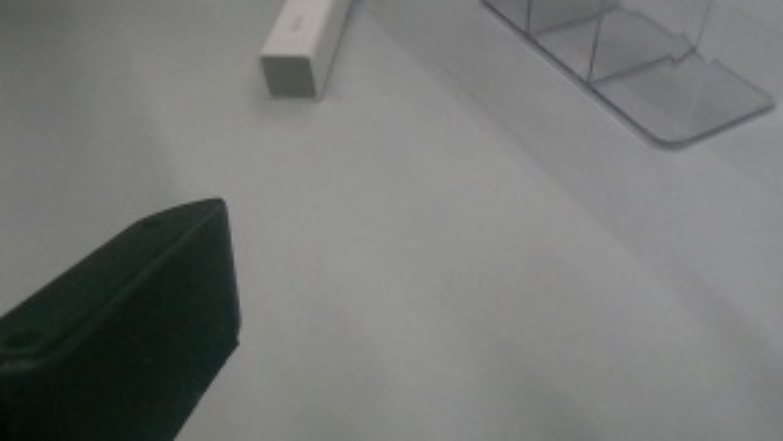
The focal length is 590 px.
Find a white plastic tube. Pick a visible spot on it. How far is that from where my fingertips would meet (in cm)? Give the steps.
Where the fingertips would meet: pixel (505, 214), depth ≈ 11.2 cm
White plastic tube: pixel (300, 44), depth ≈ 20.5 cm
Ahead = object depth - fingertip depth = 20.5 - 11.2 = 9.3 cm
Right of the fingertips ≈ -6.4 cm
Down from the fingertips ≈ -5.3 cm
Straight-line distance = √(ahead² + right² + down²) = √(9.3² + (-6.4)² + (-5.3)²) = 12.5 cm
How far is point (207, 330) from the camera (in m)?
0.07
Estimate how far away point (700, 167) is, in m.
0.19
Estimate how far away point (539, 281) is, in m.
0.16
